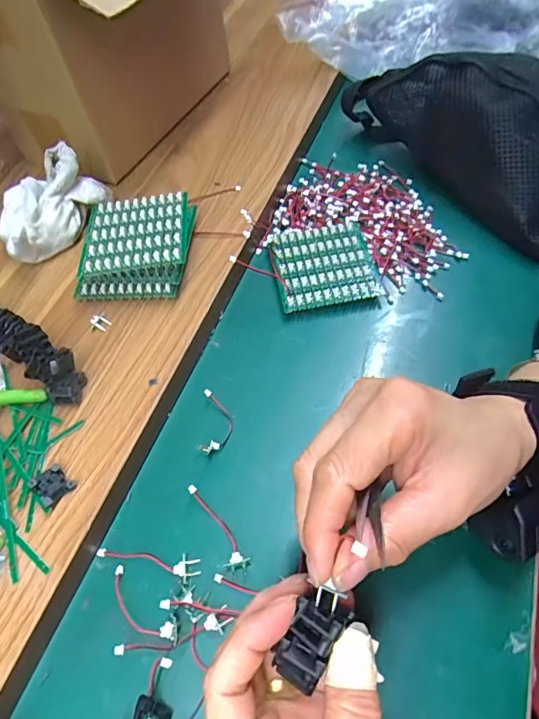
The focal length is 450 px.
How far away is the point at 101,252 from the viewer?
343 mm

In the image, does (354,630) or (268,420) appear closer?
(354,630)

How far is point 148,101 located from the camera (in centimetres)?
47.7

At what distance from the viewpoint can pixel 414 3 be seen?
51.1 centimetres

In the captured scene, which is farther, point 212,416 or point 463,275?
point 463,275

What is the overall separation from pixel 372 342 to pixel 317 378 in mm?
54

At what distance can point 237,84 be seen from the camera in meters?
0.528

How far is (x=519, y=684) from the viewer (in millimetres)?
235

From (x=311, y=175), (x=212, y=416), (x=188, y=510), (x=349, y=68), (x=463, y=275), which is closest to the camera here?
(x=188, y=510)

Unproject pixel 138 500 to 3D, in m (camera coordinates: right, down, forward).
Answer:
(-0.088, 0.095, 0.299)

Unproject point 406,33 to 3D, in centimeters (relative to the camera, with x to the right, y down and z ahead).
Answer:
(15.7, -37.6, 53.1)

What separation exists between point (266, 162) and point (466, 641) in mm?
419

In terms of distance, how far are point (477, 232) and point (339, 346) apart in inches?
6.52

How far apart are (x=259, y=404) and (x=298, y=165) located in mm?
278

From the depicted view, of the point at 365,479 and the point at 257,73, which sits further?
the point at 257,73

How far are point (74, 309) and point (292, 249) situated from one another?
189 mm

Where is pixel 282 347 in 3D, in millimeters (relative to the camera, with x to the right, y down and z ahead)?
(10, -9, 356)

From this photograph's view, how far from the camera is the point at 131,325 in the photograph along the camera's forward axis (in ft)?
1.132

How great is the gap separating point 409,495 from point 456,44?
56.5cm

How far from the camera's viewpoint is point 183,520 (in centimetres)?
29.0

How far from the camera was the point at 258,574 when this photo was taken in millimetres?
267

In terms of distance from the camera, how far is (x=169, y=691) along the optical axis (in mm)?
241

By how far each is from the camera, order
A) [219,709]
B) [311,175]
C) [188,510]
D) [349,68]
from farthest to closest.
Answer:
[349,68], [311,175], [188,510], [219,709]
